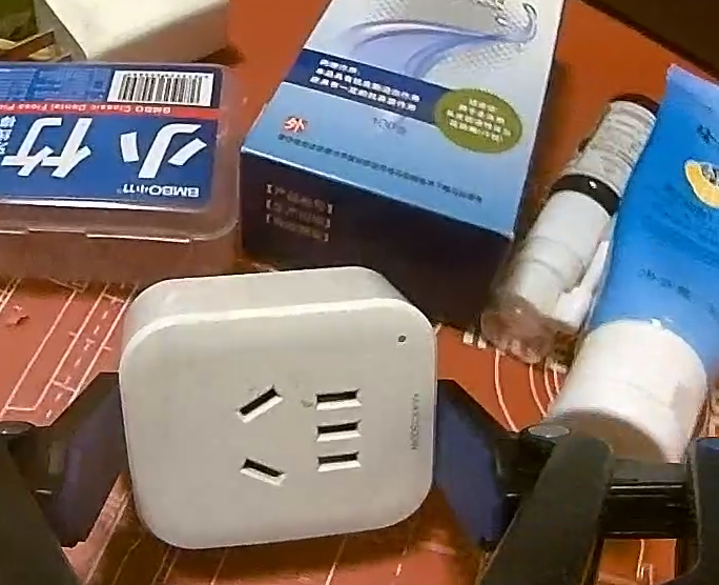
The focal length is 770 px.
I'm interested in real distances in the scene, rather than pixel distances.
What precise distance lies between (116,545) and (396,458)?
7.2cm

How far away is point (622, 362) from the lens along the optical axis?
142 mm

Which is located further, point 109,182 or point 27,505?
point 109,182

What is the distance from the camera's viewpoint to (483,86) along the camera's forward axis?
194mm

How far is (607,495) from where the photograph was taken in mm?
85

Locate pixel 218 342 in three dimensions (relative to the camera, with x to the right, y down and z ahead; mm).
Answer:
(-22, 8, 120)

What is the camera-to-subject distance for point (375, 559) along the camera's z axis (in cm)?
16.7

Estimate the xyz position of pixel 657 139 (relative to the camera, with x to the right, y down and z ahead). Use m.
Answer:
(0.082, -0.040, 0.201)

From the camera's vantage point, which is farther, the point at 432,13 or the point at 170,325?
the point at 432,13

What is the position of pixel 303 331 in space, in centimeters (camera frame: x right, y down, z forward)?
(-0.9, 0.6, 12.2)

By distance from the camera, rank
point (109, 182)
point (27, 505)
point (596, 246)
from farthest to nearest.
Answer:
point (596, 246), point (109, 182), point (27, 505)

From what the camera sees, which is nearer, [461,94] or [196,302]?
[196,302]

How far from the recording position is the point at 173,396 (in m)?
0.121

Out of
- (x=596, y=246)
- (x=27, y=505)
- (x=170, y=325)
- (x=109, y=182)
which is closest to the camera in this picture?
(x=27, y=505)

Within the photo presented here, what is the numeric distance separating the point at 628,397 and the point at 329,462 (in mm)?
55

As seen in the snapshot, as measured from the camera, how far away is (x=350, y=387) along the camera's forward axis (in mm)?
126

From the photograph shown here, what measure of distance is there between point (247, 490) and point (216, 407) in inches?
0.64

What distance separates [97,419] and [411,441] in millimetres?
51

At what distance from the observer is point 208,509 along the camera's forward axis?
12.8 centimetres

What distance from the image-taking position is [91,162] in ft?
0.583

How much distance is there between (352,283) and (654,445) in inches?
2.45

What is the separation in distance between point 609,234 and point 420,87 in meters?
0.062

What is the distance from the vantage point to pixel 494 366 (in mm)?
198
